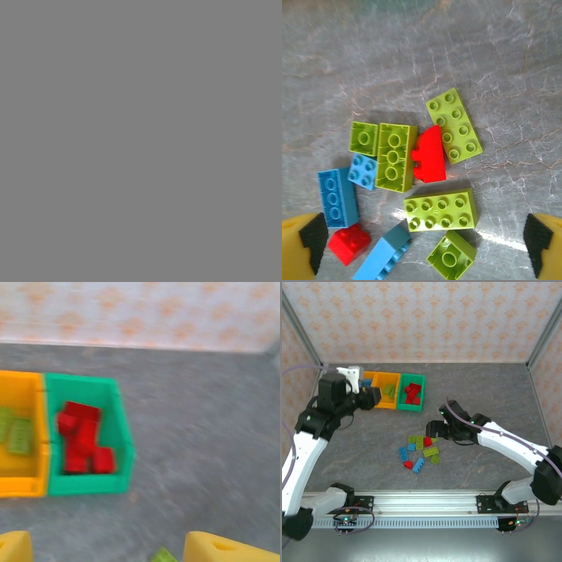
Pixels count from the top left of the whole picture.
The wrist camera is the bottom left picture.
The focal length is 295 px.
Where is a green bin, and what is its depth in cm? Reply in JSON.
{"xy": [86, 482], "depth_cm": 41.9}
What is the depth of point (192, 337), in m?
0.74
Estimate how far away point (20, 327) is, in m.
0.58
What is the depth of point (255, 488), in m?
0.56
